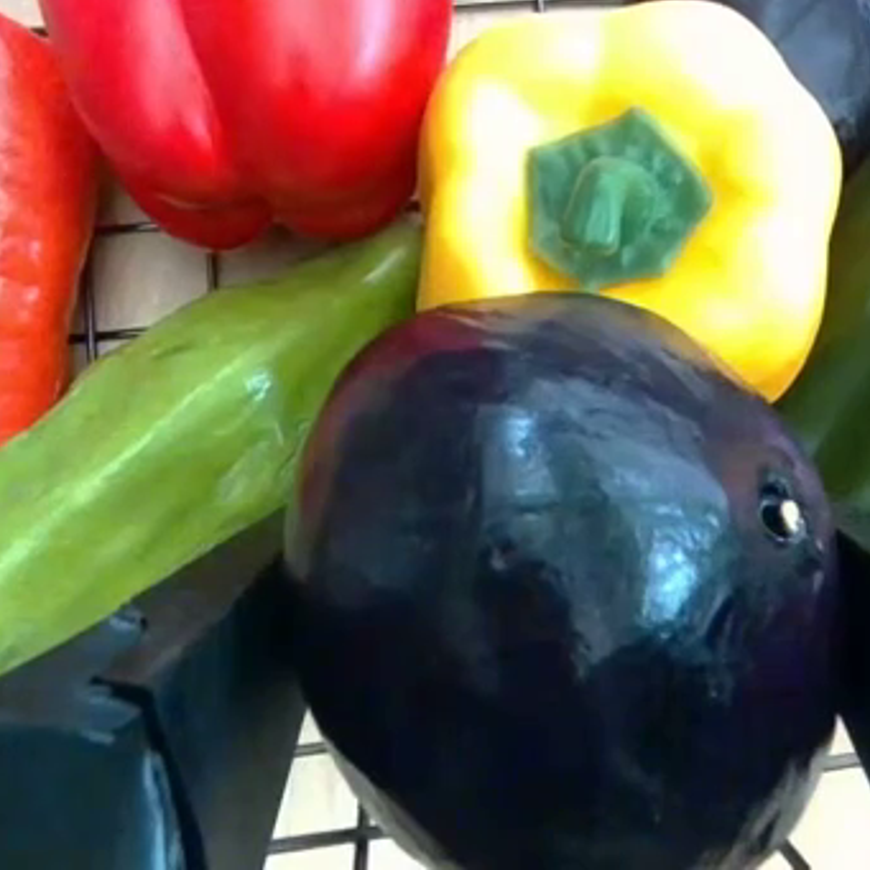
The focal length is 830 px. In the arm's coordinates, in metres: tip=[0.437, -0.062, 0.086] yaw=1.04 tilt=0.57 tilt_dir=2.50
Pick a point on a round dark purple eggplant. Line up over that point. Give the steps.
Round dark purple eggplant: pixel (565, 590)
Where the gripper would land: (553, 555)
Error right in the picture ~ -0.006 m
Error up in the picture ~ -0.004 m
Picture right, in the arm's axes = (cos(yaw), sin(yaw)) = (cos(1.04), sin(1.04)) = (0.506, 0.862)
Picture up, in the arm's axes = (-sin(yaw), cos(yaw)) = (-0.862, 0.506)
Move = error right * picture right + error up * picture up = -0.006 * (0.506, 0.862) + (-0.004) * (-0.862, 0.506) = (0.000, -0.007) m
Target = tip + move = (0.437, -0.062) + (0.000, -0.007) = (0.437, -0.069) m
Distance to move = sqrt(0.000**2 + (-0.007)**2) = 0.007 m
Lined up already (within 0.02 m)? 0.007 < 0.02, so yes
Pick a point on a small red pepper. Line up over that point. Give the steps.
Small red pepper: pixel (253, 62)
Where the gripper would land: (553, 555)
Error right in the picture ~ -0.046 m
Error up in the picture ~ 0.078 m
Picture right, in the arm's axes = (cos(yaw), sin(yaw)) = (cos(1.04), sin(1.04)) = (0.506, 0.862)
Picture up, in the arm's axes = (-sin(yaw), cos(yaw)) = (-0.862, 0.506)
Move = error right * picture right + error up * picture up = -0.046 * (0.506, 0.862) + 0.078 * (-0.862, 0.506) = (-0.091, 0.000) m
Target = tip + move = (0.437, -0.062) + (-0.091, 0.000) = (0.346, -0.062) m
Distance to move = sqrt((-0.091)**2 + 0.000**2) = 0.091 m
Lined up already (within 0.02 m)? 0.091 >= 0.02, so no
